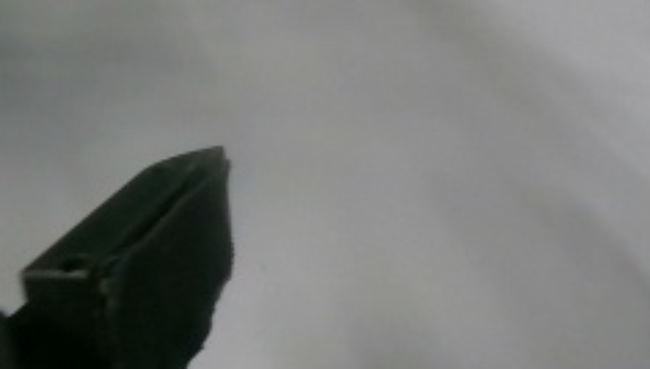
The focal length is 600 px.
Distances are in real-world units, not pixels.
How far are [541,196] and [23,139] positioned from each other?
0.228 m

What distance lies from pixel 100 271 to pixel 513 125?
215mm

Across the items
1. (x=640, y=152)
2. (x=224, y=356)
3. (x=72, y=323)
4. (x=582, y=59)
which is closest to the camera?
(x=72, y=323)

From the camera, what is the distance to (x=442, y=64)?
0.284 metres

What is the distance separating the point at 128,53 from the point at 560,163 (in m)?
0.222

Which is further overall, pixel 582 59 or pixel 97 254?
pixel 582 59

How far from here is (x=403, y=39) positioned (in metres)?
0.300

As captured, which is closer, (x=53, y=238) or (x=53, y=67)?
(x=53, y=238)

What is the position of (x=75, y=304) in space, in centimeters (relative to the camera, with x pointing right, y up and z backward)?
(-2.6, -1.2, -6.7)

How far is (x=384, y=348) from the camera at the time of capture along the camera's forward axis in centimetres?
19.7

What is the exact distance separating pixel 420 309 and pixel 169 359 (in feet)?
0.448

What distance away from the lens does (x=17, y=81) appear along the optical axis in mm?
318

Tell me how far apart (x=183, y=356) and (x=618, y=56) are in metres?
0.261

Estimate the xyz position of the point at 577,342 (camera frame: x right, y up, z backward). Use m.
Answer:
(0.082, -0.051, -0.187)

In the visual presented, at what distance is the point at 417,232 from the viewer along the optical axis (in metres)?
0.224

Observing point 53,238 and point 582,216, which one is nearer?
point 582,216

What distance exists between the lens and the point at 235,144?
0.880 ft

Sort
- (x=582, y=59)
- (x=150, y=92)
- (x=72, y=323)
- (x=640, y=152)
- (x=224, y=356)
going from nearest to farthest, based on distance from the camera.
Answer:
(x=72, y=323) → (x=224, y=356) → (x=640, y=152) → (x=582, y=59) → (x=150, y=92)

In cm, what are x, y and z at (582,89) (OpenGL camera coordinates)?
(11.8, 4.3, -26.0)

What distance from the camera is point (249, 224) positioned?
23.9cm

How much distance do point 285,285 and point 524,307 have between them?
0.084 metres

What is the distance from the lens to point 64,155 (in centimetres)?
27.8

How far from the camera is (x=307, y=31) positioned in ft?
1.033
